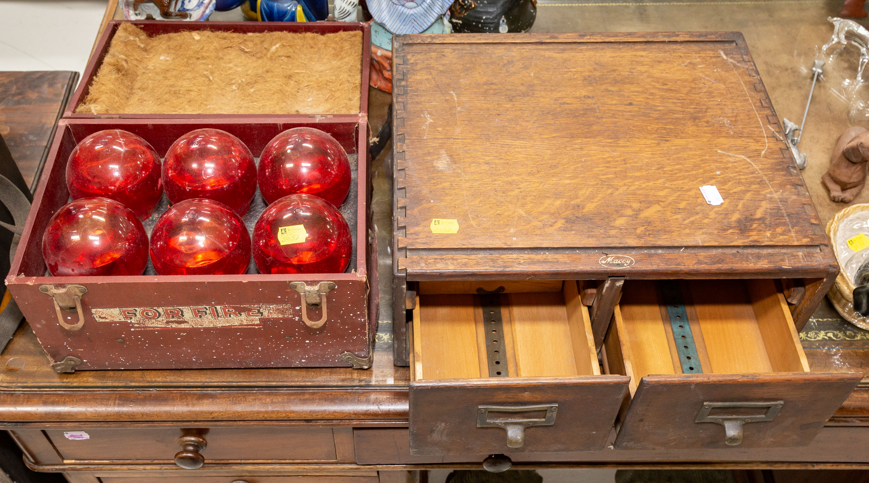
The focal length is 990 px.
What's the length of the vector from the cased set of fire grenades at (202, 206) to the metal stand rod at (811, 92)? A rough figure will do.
Approximately 757 mm.
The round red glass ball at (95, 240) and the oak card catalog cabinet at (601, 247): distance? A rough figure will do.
Approximately 455 mm.
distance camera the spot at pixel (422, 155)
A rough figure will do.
Approximately 946 mm.
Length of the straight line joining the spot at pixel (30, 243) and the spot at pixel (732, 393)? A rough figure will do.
Approximately 648 mm.
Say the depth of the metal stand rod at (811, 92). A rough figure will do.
Approximately 1212 mm.
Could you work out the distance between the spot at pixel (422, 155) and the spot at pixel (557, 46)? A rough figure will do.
Approximately 224 mm.
